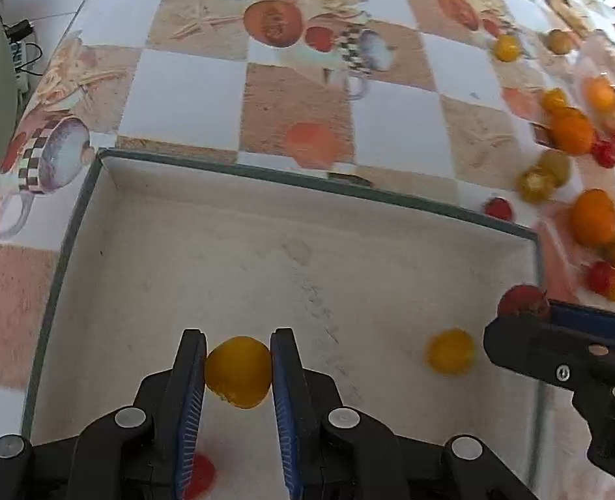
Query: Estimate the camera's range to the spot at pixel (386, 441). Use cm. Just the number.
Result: 7.4
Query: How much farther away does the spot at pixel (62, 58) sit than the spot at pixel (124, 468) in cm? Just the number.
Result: 12.7
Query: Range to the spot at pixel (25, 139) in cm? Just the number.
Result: 17.0
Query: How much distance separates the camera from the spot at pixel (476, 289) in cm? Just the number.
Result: 19.7
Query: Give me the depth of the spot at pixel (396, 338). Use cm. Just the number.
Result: 17.8
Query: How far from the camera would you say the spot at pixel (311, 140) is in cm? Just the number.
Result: 21.1
